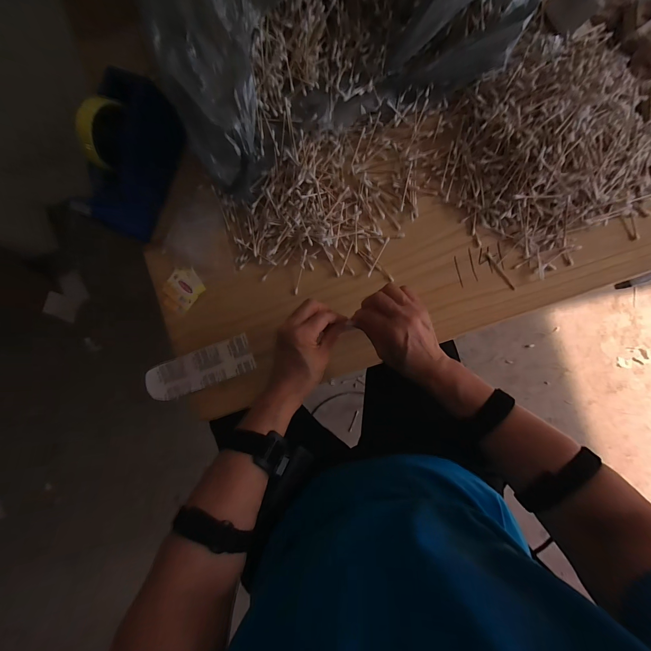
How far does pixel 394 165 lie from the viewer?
0.46 m

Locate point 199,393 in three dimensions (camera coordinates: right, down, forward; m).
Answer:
(-0.201, 0.108, 0.479)

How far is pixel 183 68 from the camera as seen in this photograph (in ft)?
1.07

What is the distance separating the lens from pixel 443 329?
0.45 m

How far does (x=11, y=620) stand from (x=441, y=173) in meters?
1.89

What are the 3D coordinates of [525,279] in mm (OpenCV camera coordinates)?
(295, -68, 444)

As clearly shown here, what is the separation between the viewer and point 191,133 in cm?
40.2

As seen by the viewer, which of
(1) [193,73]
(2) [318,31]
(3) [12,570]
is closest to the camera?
(1) [193,73]

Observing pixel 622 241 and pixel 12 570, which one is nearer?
pixel 622 241

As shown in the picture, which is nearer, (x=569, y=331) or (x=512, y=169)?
(x=512, y=169)

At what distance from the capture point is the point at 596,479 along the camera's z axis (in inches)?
9.92

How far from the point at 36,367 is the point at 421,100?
1.41m

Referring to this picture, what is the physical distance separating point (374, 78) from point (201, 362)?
49.3 centimetres

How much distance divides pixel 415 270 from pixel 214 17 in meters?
0.38

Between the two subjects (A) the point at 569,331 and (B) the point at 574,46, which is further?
(A) the point at 569,331

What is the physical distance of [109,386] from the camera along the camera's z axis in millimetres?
1166

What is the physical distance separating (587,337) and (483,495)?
2.638 feet

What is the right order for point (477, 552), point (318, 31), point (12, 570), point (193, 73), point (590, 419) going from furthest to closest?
1. point (12, 570)
2. point (590, 419)
3. point (318, 31)
4. point (193, 73)
5. point (477, 552)

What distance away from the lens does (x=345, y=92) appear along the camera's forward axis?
42.0cm

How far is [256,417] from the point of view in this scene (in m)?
0.33

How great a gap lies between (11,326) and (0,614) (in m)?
1.01

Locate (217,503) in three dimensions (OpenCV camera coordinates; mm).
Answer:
(-99, 163, 276)

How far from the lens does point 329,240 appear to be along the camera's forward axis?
17.75 inches
